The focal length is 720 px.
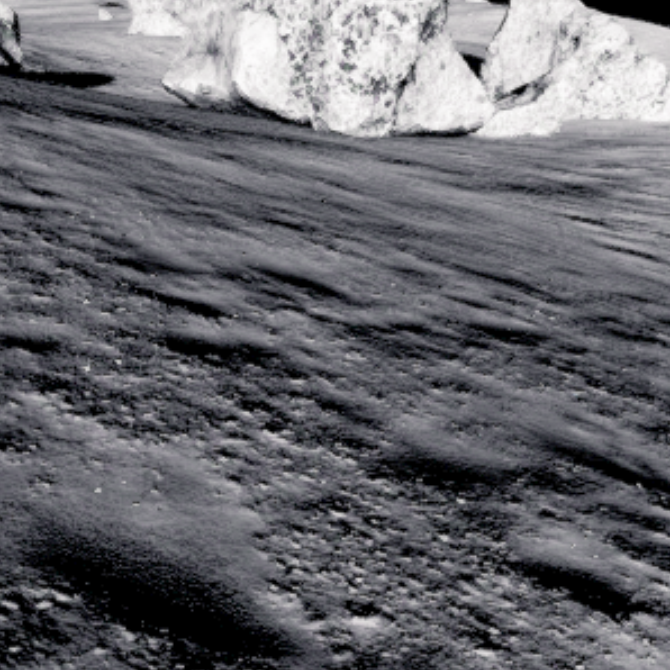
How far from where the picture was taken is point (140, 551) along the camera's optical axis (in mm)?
3233

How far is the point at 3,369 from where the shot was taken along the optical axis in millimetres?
4542

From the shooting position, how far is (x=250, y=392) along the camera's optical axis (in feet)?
17.4

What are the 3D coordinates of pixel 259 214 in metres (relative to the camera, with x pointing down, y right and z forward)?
(-1.85, -1.25, 11.56)

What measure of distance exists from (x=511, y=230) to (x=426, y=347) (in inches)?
362

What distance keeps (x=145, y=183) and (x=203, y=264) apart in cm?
419

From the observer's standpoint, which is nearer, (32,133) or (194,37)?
(32,133)

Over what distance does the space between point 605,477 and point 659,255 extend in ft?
42.3

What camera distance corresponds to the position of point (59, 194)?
31.4 ft

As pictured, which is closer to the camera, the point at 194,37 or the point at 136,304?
the point at 136,304

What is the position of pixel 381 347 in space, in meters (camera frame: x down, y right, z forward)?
(0.15, 0.40, 7.11)

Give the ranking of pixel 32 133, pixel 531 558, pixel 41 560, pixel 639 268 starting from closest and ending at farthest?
1. pixel 41 560
2. pixel 531 558
3. pixel 32 133
4. pixel 639 268

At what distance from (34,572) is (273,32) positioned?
2929 cm

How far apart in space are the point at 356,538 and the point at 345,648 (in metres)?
0.88

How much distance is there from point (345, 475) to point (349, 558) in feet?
2.83

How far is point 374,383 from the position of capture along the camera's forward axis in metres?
6.17

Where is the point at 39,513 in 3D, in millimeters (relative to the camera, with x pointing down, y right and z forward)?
(873, -1446, 3269)

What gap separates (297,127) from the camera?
30.5 m

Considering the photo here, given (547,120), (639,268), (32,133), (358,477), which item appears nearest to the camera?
(358,477)

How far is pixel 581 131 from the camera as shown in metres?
41.2

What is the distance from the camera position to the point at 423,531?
4.18 m

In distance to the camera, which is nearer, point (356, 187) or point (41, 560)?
point (41, 560)

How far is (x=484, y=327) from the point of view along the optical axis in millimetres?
8741
